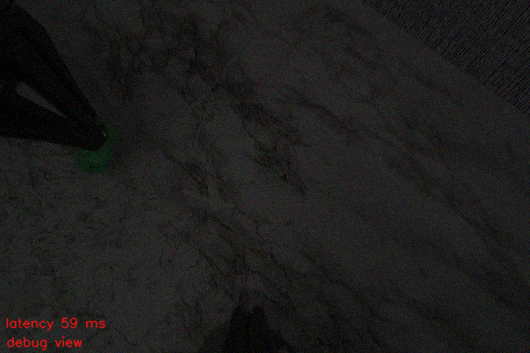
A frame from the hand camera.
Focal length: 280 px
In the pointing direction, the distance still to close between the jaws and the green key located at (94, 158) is 13.1 cm.
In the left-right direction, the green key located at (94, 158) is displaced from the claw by 11.7 cm left.
